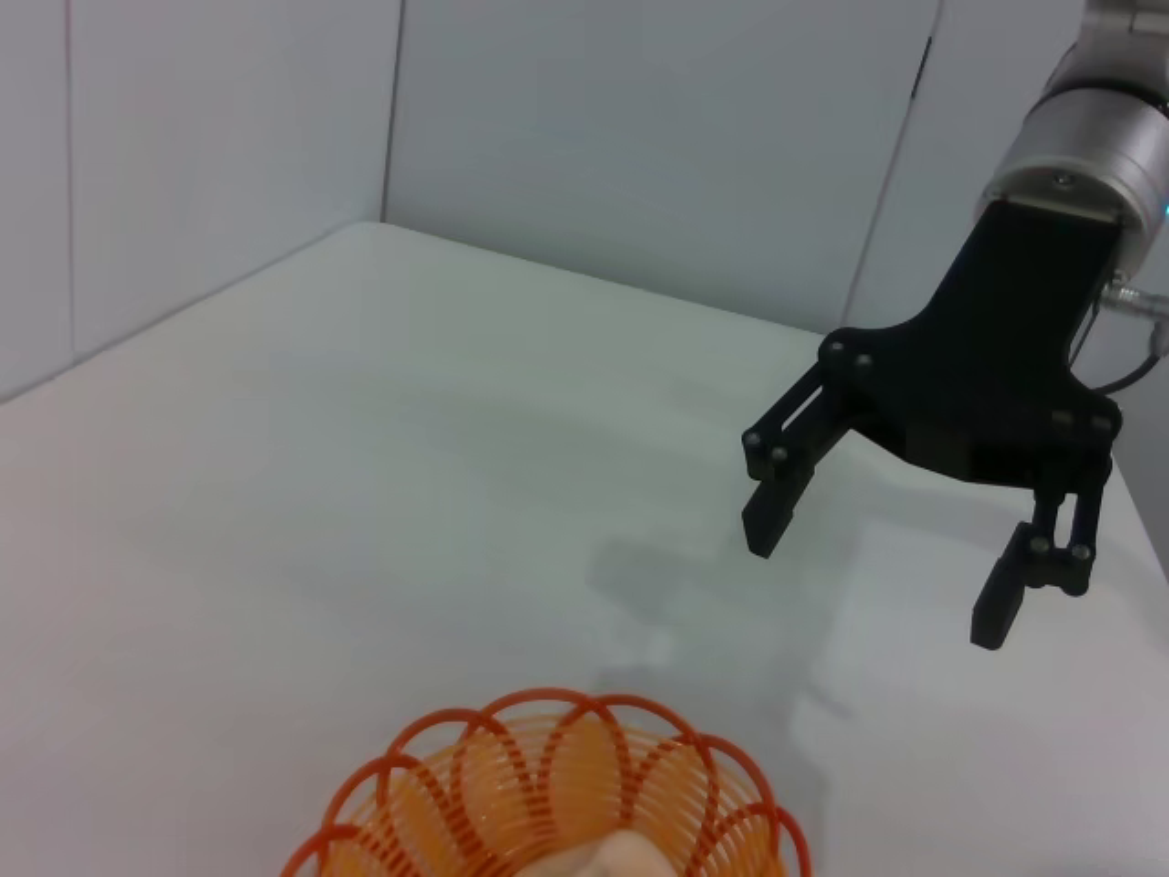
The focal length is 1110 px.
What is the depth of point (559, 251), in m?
0.89
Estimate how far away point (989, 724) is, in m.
0.47
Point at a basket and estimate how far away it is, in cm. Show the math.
Position in the image: (550, 795)
Opposite edges: (344, 781), (768, 781)
Size in pixels = 768 - 344 = 424 px
Actual size ≈ 13.0 cm
Depth = focal length * actual size / size in pixels = 1110 * 13.0 / 424 = 34.0 cm
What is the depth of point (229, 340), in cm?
64.5
